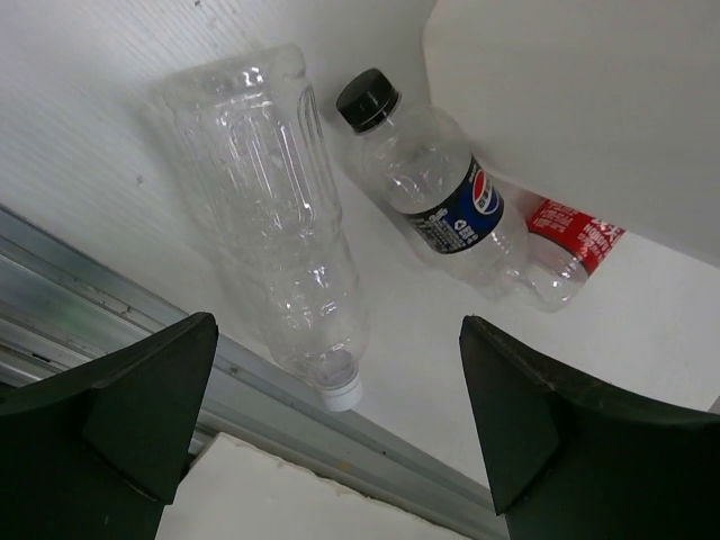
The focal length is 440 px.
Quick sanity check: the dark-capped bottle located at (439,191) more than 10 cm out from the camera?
yep
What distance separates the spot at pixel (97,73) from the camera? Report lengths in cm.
19.8 cm
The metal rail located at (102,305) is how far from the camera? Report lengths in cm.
23.6 cm
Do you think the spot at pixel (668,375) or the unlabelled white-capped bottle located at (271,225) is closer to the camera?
the unlabelled white-capped bottle located at (271,225)
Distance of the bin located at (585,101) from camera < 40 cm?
yep
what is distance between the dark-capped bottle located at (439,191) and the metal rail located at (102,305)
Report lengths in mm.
192 mm
